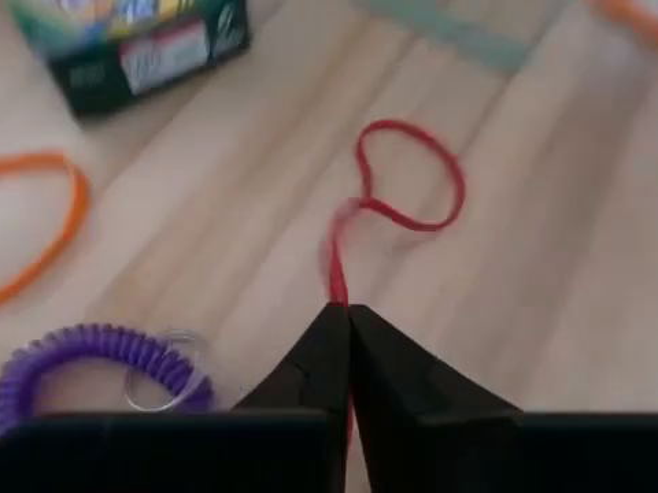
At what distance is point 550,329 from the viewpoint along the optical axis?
0.134 meters

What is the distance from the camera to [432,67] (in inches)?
6.84

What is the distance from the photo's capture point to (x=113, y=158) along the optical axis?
145 mm

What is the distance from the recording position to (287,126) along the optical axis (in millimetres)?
156

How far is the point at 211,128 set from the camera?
0.153 meters

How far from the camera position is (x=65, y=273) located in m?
0.127

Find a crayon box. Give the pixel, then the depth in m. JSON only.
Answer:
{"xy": [133, 40], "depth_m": 0.134}

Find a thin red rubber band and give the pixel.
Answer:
(410, 178)

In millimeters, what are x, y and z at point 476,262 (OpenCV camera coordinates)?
(46, 5, 141)

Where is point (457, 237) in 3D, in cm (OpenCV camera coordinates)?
(4.1, -0.3, 14.4)

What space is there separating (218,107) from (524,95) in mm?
115

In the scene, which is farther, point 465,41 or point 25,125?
point 465,41

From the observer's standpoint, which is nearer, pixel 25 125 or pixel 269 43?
pixel 25 125

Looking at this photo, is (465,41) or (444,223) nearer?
(444,223)

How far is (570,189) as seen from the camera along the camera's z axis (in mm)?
156

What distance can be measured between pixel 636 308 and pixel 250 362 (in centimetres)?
11.8

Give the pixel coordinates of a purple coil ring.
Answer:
(91, 369)

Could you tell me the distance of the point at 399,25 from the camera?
18.2 cm

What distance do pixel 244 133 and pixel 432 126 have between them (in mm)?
67

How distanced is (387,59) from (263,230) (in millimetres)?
87
